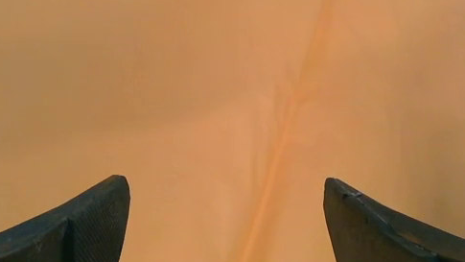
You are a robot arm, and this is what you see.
Say how far the tool tip is from the paper located at <235, 51>. (Unit: mm) No need to be exact. Write numbers in words. two hundred twelve millimetres
